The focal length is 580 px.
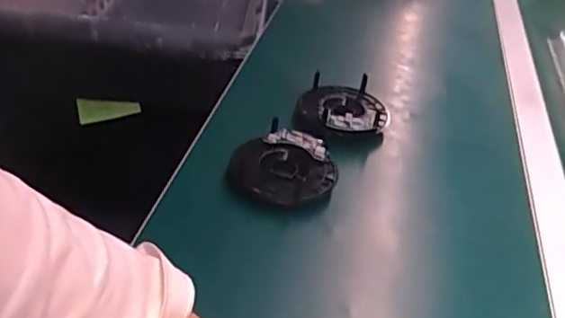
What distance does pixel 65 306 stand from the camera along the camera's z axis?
0.888 feet

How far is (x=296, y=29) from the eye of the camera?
3.122 ft

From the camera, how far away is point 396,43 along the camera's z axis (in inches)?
33.82

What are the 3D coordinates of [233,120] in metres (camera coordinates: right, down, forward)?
(-0.078, -0.061, 0.918)

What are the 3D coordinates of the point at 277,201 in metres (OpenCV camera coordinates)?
(-0.005, 0.039, 0.528)

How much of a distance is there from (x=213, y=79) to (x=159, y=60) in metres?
0.090

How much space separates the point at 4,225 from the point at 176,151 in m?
0.732

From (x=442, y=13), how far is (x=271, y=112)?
1.109ft

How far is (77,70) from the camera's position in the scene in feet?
3.139

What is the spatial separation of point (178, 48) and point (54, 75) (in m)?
0.229

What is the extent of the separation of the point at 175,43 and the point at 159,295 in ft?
2.171

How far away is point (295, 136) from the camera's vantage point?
58.4cm

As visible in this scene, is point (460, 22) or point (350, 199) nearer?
point (350, 199)

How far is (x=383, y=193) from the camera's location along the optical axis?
57.3 centimetres

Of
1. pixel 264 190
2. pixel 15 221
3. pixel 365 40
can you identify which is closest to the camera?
pixel 15 221

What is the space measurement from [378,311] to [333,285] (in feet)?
0.152

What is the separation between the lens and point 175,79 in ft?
2.935

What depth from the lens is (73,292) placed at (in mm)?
275

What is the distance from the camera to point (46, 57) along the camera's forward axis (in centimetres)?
96.2

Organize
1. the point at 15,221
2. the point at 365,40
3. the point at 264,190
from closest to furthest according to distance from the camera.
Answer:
the point at 15,221 < the point at 264,190 < the point at 365,40

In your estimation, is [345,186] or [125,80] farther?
[125,80]

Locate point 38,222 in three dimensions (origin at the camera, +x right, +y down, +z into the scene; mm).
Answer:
(-113, 29, 268)
